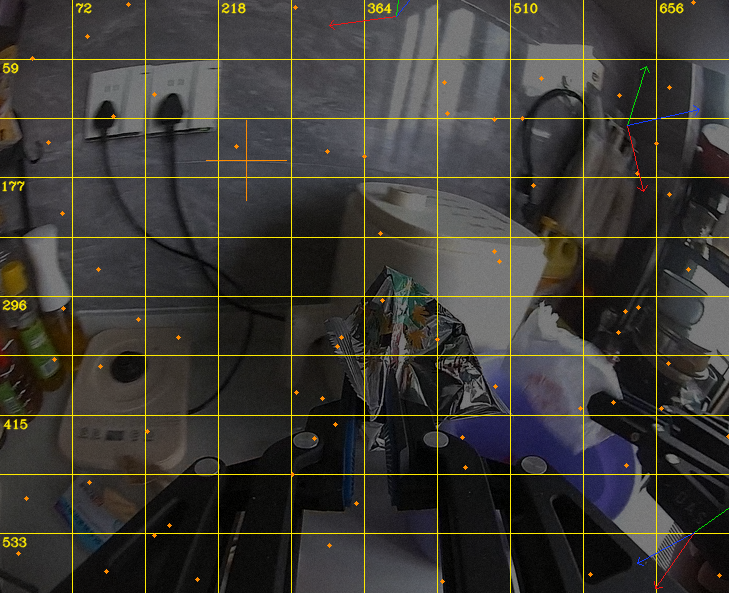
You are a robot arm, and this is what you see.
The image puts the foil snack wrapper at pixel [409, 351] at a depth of 127 mm.
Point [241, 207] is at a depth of 379 mm.
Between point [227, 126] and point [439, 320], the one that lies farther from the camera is point [227, 126].
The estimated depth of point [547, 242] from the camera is 513 mm.
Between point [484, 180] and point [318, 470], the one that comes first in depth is point [318, 470].
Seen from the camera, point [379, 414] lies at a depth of 102 mm.
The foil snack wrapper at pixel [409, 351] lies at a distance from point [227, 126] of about 345 mm.
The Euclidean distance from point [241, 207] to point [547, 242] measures 510 mm.
